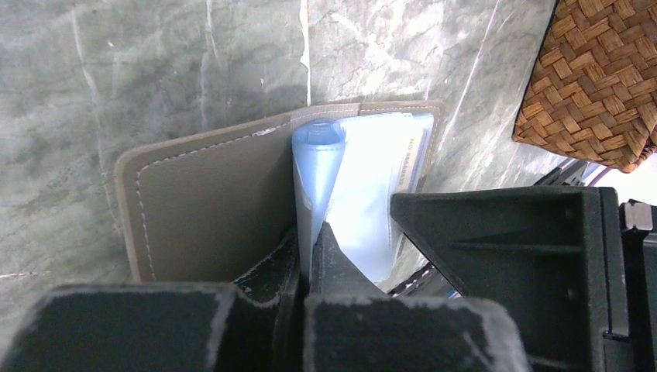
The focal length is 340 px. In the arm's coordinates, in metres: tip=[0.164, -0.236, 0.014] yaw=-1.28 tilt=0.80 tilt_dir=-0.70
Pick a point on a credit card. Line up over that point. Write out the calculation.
Credit card: at (412, 155)
Where the gripper would land: (305, 221)
Gap right in the picture ≈ 0.067 m
Gap up in the picture ≈ 0.017 m
Picture right, in the arm's axes = (cos(yaw), sin(yaw)) = (cos(-1.28), sin(-1.28)) = (0.287, -0.958)
Picture up, in the arm's axes = (-sin(yaw), cos(yaw)) = (0.958, 0.287)
Move = gap right · picture right + gap up · picture up = 0.067 · (0.287, -0.958) + 0.017 · (0.958, 0.287) = (0.036, -0.059) m
Goal = tip + move = (0.164, -0.236) + (0.036, -0.059) = (0.200, -0.295) m
Length of the move = √(0.036² + (-0.059)²) = 0.069 m
Lined up already (within 0.02 m)? 0.069 ≥ 0.02, so no
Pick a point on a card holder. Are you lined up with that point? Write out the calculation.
Card holder: at (209, 201)
Where the gripper would land: (305, 221)
Gap right in the picture ≈ -0.043 m
Gap up in the picture ≈ 0.025 m
Picture right, in the arm's axes = (cos(yaw), sin(yaw)) = (cos(-1.28), sin(-1.28)) = (0.287, -0.958)
Picture up, in the arm's axes = (-sin(yaw), cos(yaw)) = (0.958, 0.287)
Move = gap right · picture right + gap up · picture up = -0.043 · (0.287, -0.958) + 0.025 · (0.958, 0.287) = (0.012, 0.048) m
Goal = tip + move = (0.164, -0.236) + (0.012, 0.048) = (0.176, -0.188) m
Length of the move = √(0.012² + 0.048²) = 0.049 m
Lined up (within 0.02 m)? 0.049 ≥ 0.02, so no
